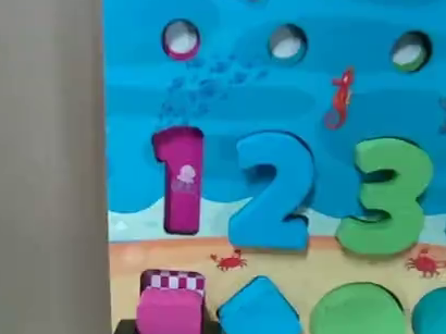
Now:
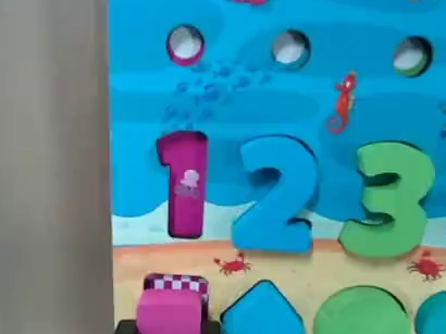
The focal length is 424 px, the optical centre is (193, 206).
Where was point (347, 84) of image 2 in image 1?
moved
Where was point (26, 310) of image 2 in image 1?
[28, 260]
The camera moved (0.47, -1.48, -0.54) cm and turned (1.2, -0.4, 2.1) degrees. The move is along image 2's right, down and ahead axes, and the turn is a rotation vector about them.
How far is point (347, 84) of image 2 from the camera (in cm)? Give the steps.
In image 1: it moved, so can't triangulate
Depth by eye ≈ 12.7 cm
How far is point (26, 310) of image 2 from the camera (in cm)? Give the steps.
In image 1: (28, 260)
Lens distortion: small
Corrected for the turn = (28, 260) rotated by (-1.2, 0.4, -2.1) degrees = (33, 275)
Disparity in y = 275 - 310 = -35 px
Pixels from centre = 275 - 206 = 69 px
Depth = (focal length × move down - pixels from centre × move ahead) / disparity = (424 × (-1.48) - 69 × (-0.54)) / (-35) = (-627.52 - (-37.26)) / (-35) = -590.26 / (-35) = 16.9 cm
